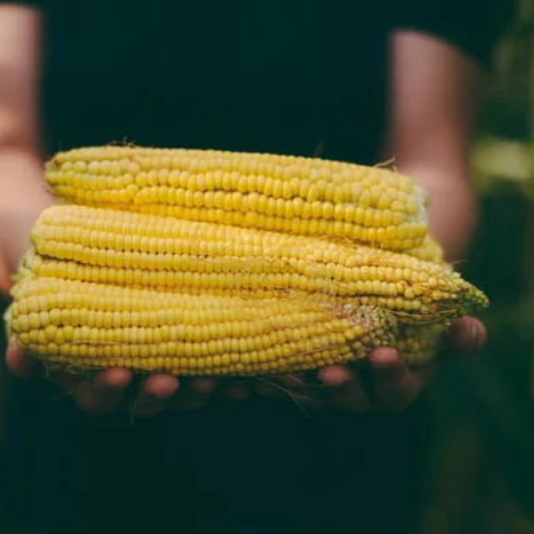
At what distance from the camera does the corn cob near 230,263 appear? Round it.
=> Maybe 43 cm.
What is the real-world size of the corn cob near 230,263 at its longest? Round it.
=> 19 cm or so.
